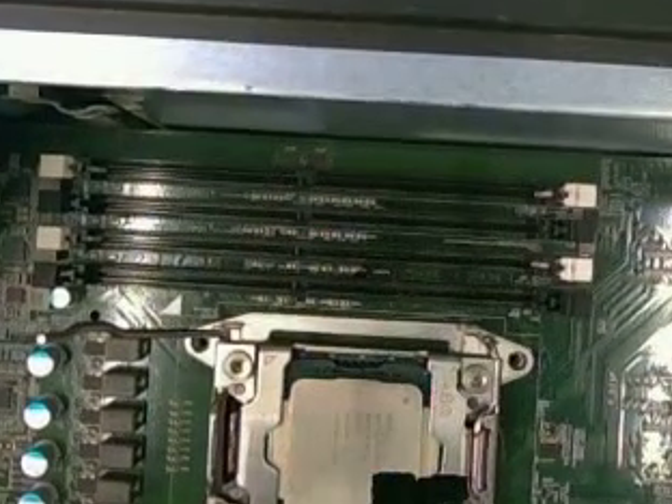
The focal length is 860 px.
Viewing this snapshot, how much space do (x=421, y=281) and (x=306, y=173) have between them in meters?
0.046

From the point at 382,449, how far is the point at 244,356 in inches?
1.87

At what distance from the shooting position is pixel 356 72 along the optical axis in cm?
10.6

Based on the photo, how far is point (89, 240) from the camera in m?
0.252

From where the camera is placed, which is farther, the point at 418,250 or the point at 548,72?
the point at 418,250

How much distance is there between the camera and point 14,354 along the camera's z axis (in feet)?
0.852

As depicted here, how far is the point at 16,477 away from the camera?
261 mm

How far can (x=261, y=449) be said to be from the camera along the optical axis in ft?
0.826

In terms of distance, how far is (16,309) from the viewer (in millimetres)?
259

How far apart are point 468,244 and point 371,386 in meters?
0.050

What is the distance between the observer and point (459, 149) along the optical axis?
0.252 meters

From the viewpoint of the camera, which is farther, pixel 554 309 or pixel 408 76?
pixel 554 309

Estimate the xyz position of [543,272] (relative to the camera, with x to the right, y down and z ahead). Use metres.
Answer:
(0.061, 0.006, 0.250)

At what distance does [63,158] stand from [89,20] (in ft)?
0.458

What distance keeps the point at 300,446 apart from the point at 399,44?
16.8cm

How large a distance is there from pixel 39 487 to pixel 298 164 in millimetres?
122

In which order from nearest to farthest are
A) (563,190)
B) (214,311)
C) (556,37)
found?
(556,37), (563,190), (214,311)

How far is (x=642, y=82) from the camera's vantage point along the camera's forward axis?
4.13 inches

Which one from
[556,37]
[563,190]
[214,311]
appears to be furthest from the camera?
[214,311]

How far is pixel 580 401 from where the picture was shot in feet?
0.839

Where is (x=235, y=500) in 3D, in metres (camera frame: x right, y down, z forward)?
(-0.029, 0.072, 0.256)

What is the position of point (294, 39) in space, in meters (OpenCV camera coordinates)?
(-0.005, -0.027, 0.106)

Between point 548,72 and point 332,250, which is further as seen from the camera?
point 332,250
